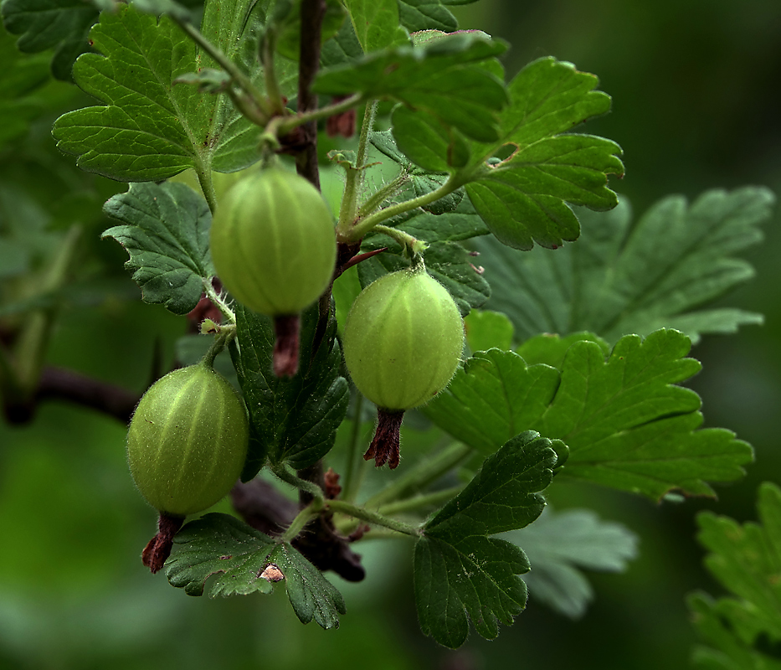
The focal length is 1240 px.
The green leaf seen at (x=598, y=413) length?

Somewhere around 41 mm.

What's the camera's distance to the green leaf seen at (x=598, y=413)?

The depth is 161 mm.

